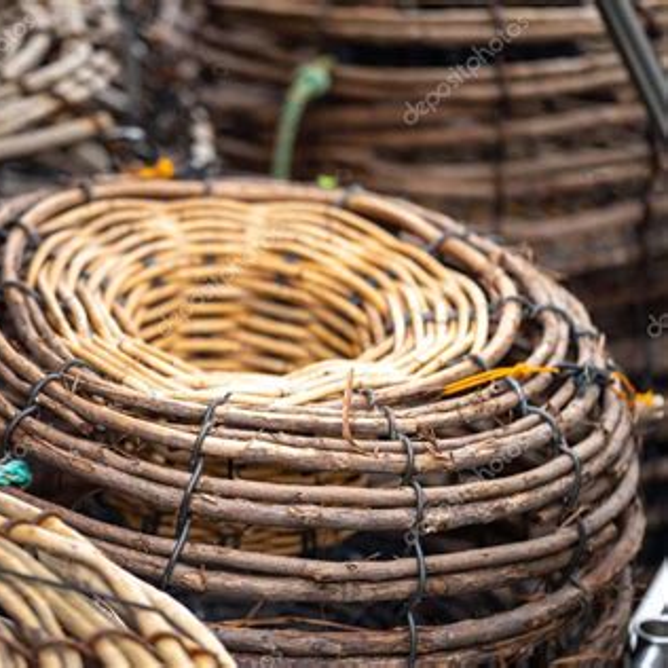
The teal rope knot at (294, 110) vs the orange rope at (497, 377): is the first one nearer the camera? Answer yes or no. No.
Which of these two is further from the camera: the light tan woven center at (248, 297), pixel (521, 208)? Pixel (521, 208).
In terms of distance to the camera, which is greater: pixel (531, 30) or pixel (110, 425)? Pixel (531, 30).
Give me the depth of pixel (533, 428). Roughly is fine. 6 feet.
